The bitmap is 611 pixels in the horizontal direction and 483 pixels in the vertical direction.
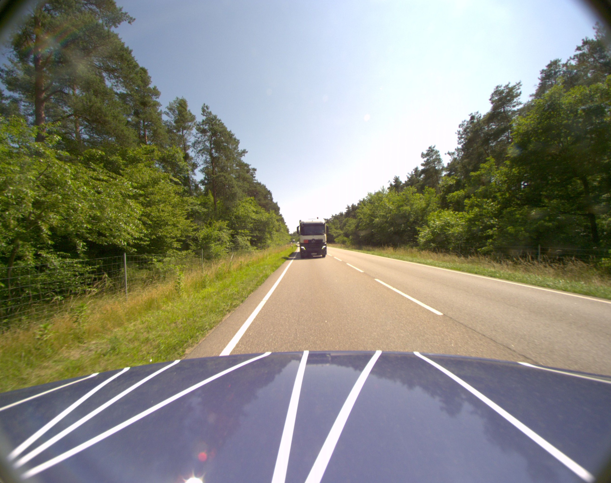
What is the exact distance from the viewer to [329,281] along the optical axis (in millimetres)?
8945

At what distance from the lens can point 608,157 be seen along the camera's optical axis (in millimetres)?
12595

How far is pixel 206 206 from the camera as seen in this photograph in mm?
32130

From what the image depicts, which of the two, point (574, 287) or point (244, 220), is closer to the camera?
point (574, 287)

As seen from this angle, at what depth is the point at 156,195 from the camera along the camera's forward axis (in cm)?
1228

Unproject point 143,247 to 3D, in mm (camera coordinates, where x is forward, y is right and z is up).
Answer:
(10511, -7981, -170)

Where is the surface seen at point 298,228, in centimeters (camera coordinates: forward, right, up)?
(1991, -74, 138)

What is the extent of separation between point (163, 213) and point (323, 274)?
350 inches

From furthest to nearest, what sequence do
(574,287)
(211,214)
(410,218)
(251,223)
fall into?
1. (251,223)
2. (410,218)
3. (211,214)
4. (574,287)

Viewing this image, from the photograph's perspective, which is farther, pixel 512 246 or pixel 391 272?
pixel 512 246

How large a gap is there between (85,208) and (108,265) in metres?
6.34

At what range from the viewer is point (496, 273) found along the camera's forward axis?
9941 millimetres

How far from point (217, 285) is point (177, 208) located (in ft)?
27.6

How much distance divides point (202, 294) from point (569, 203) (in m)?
23.4

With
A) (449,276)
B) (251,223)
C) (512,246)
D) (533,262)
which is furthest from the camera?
(251,223)

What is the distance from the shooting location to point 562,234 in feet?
40.0

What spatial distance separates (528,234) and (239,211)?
2905 cm

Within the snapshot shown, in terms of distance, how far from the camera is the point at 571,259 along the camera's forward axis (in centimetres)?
1100

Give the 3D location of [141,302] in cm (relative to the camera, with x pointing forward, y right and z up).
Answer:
(558, -430, -151)

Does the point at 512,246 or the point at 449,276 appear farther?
the point at 512,246

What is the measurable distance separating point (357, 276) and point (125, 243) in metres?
9.07

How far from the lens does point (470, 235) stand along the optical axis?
15673mm

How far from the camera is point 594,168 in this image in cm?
1346
